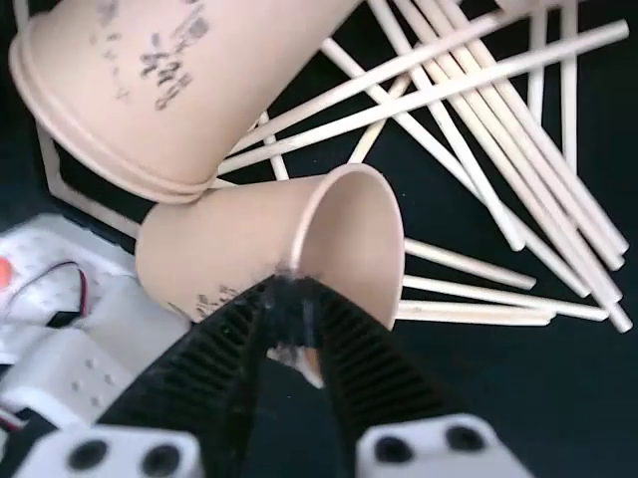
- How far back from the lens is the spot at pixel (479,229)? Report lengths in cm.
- Looks like 22.5 centimeters.
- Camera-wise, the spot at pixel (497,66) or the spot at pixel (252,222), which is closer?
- The spot at pixel (252,222), I think.
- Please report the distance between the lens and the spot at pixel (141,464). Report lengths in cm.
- It's 7.3 centimeters away.
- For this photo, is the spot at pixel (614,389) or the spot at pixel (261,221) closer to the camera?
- That would be the spot at pixel (261,221).
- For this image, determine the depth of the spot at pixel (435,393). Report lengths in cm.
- That's 9.1 centimeters.
